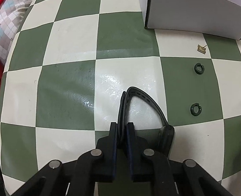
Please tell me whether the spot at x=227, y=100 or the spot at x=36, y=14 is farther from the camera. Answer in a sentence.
Of the spot at x=227, y=100 and the spot at x=36, y=14, the one farther from the camera is the spot at x=36, y=14.
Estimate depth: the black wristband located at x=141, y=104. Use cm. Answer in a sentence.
Measured from the camera, the black wristband located at x=141, y=104 is 14 cm away.
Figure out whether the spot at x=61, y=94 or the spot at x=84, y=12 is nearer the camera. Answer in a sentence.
Looking at the spot at x=84, y=12 and the spot at x=61, y=94, what sits nearer the lens is the spot at x=61, y=94.
